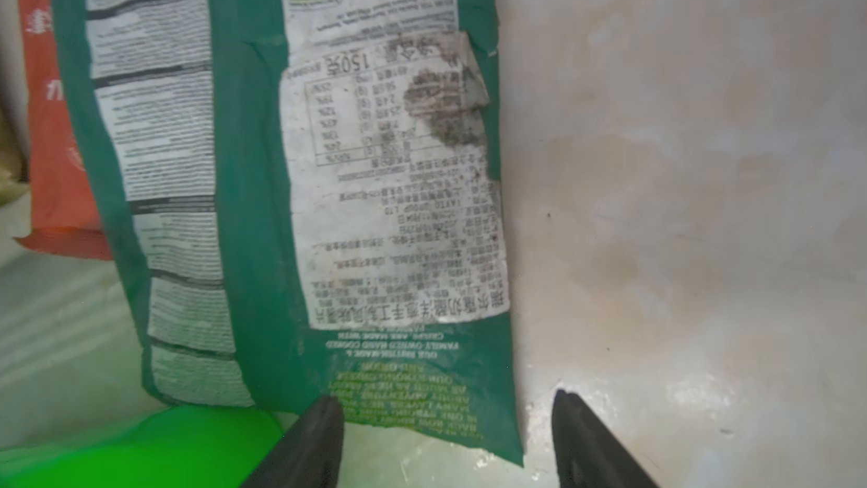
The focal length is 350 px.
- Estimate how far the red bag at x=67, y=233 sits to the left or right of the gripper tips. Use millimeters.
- left 199 millimetres
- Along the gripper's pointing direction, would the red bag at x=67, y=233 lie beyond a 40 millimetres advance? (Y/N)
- Y
